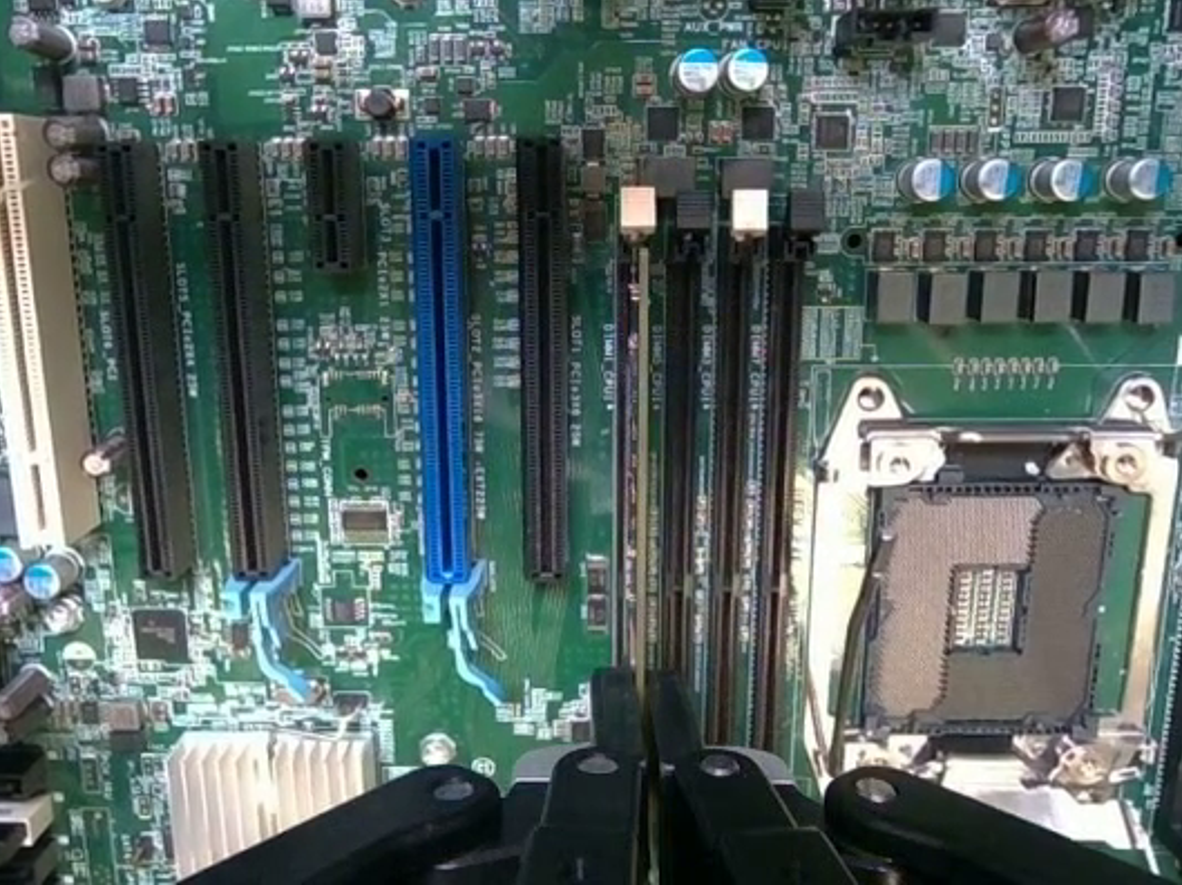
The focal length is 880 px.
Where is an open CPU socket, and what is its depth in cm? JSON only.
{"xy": [984, 604], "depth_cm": 19.1}
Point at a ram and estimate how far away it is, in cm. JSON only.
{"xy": [631, 486], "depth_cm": 18.7}
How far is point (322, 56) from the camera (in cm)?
17.3
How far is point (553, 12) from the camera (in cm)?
17.1
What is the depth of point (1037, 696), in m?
0.194
